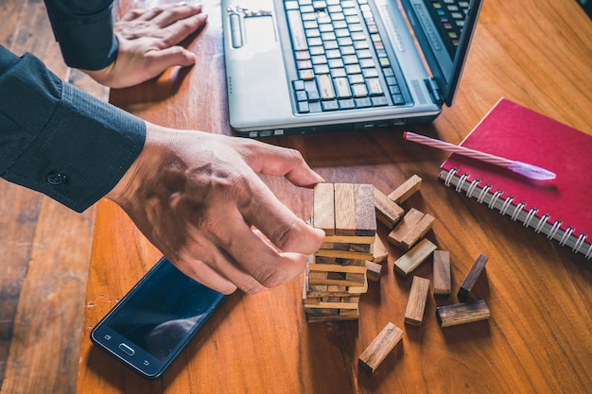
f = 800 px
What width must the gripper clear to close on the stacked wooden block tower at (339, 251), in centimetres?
Around 5.1cm across.
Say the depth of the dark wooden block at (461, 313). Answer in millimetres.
Depth: 707mm.
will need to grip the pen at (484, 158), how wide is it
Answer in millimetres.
Looks like 8mm.
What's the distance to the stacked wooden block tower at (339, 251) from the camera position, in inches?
I'd estimate 25.0in.
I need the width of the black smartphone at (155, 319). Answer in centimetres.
Approximately 6.8cm.
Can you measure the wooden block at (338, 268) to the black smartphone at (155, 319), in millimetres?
They're about 171mm apart.
